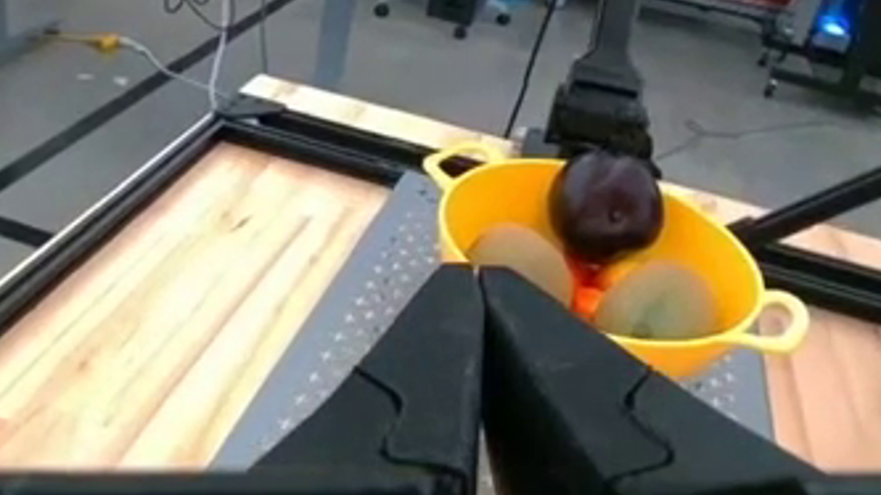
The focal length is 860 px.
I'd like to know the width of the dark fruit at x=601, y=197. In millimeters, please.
55mm.
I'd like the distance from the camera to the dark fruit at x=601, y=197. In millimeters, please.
426mm.
